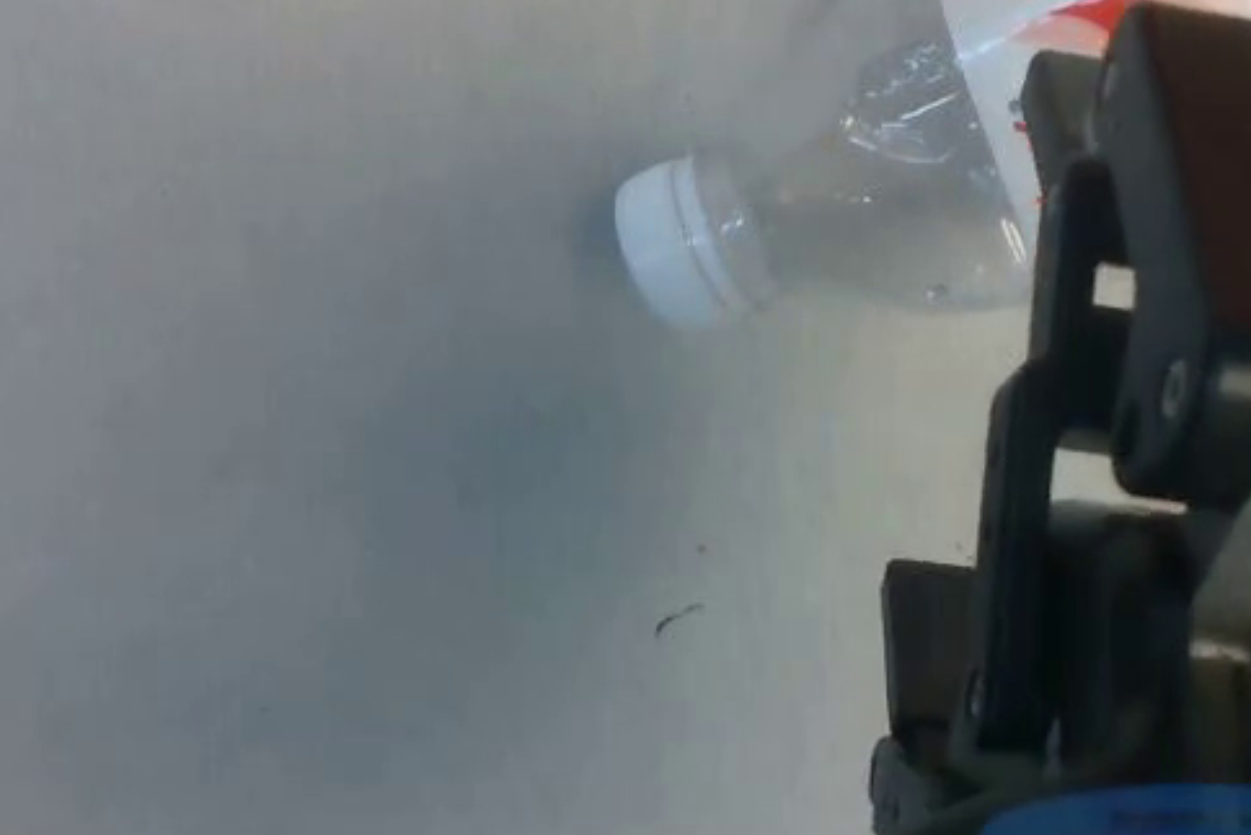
Operator: Someone named the side of the white cap located at (668, 239) that the bottle located at (880, 179) is on and got it wrong. Which side did they name, left or right? Format: JSON
Robot: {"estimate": "left"}
Operator: If the white cap located at (668, 239) slid steadily rightward across the picture while the bottle located at (880, 179) stayed put, would their side-to-side gap shrink at first? Format: JSON
Robot: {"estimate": "yes"}
